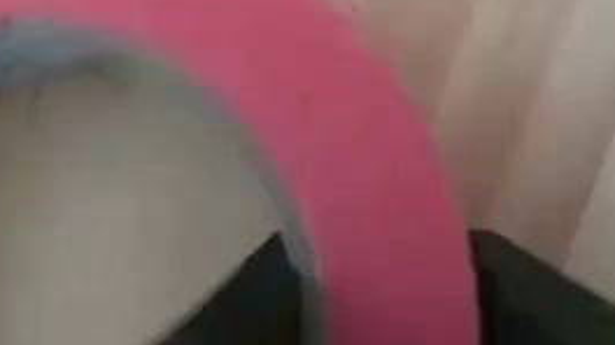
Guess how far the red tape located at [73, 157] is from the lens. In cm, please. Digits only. 11.4
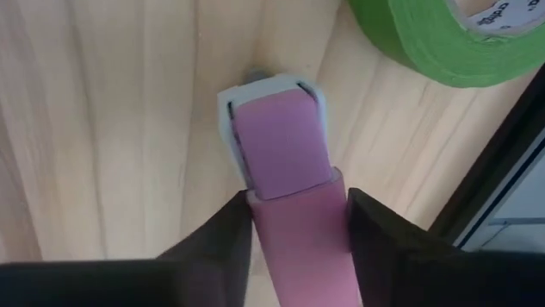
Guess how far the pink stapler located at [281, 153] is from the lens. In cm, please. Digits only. 8.8
